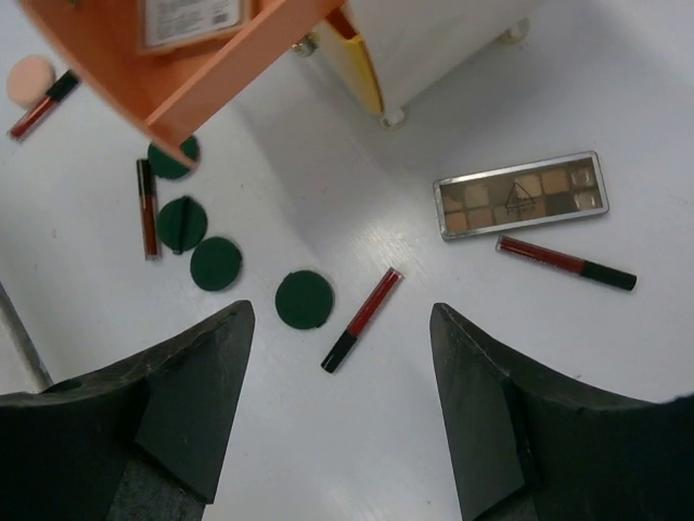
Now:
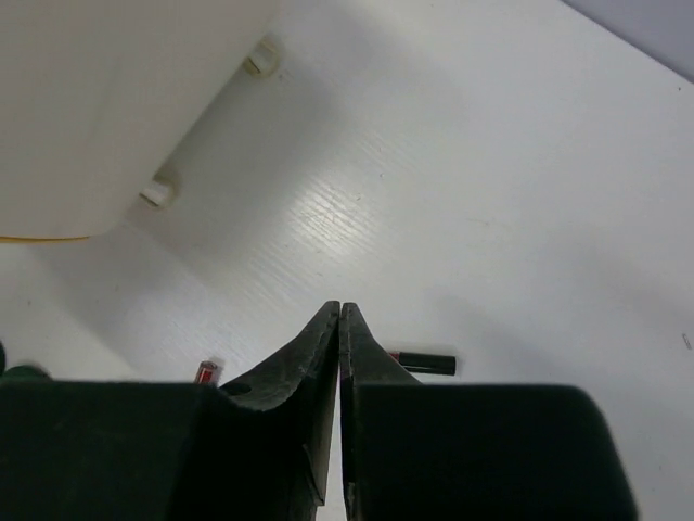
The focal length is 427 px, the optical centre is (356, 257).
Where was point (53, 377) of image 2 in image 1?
[244, 254]
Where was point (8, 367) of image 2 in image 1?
[208, 235]
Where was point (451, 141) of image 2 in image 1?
[665, 128]
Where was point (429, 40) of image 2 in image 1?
[664, 42]
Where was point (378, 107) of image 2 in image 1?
[604, 89]
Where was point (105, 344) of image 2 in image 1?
[300, 235]
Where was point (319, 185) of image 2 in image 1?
[535, 141]
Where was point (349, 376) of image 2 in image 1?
on the gripper
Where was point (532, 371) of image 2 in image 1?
out of view
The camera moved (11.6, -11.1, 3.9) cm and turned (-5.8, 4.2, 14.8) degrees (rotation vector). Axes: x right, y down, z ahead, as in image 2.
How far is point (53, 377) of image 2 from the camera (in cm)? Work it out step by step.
Same point in image 1: (244, 254)
Lens distortion: small
Without the rotation = (244, 254) rotated by (5.8, -4.2, -14.8) degrees = (207, 244)
Disparity in x = 207 - 53 = 154 px
Pixels from centre = 207 - 356 = -149 px
Depth = (focal length * move right - pixels from centre * move ahead) / disparity = (427 * 11.6 - (-149) * 3.9) / 154 = (4953.2 - (-581.1)) / 154 = 5534.3 / 154 = 35.9 cm
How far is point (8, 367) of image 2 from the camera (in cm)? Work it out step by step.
Same point in image 1: (208, 235)
Lens distortion: small
Without the rotation = (208, 235) rotated by (5.8, -4.2, -14.8) degrees = (165, 235)
Disparity in x = 165 - 8 = 157 px
Pixels from centre = 165 - 356 = -191 px
Depth = (focal length * move right - pixels from centre * move ahead) / disparity = (427 * 11.6 - (-191) * 3.9) / 157 = (4953.2 - (-744.9)) / 157 = 5698.1 / 157 = 36.3 cm
